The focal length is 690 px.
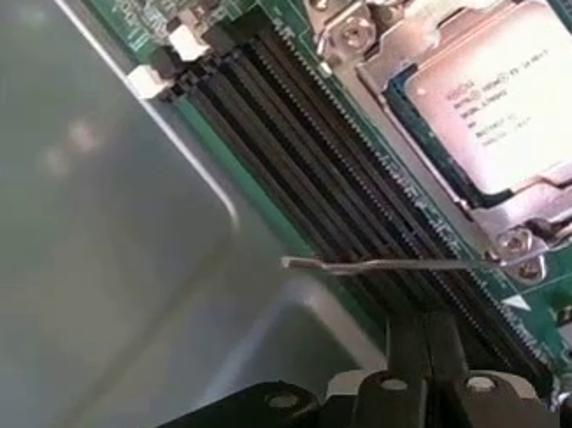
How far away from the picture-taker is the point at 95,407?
16.6 cm

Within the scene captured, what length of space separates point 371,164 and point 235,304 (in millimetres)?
56

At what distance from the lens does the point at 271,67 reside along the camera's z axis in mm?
188

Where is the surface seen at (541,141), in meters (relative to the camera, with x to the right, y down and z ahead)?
(0.061, -0.017, 0.160)

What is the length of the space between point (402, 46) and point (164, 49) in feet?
0.206

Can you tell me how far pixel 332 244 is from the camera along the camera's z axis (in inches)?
8.39

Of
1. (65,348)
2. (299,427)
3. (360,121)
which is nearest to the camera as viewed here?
(299,427)

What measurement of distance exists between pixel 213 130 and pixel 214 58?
0.036 meters

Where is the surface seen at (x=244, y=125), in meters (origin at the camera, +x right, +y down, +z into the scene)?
(-0.012, -0.026, 0.203)

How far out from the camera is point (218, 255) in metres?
0.208

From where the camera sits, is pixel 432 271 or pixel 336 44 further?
pixel 432 271

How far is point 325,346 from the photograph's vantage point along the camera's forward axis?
8.92 inches

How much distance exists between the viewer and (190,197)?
20.9 centimetres

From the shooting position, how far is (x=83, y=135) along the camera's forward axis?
0.192 meters

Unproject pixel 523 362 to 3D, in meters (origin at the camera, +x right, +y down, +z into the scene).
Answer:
(0.071, 0.044, 0.204)

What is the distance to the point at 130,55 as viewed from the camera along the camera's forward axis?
21.0cm

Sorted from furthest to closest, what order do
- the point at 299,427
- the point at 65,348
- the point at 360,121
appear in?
the point at 360,121, the point at 65,348, the point at 299,427

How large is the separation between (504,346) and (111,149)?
0.128 meters

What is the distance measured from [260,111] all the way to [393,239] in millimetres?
53

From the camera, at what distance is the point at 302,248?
0.222 m

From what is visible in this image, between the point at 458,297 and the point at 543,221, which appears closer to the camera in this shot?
the point at 543,221

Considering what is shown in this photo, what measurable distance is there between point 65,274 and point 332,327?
0.091m

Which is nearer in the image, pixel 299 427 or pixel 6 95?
pixel 299 427
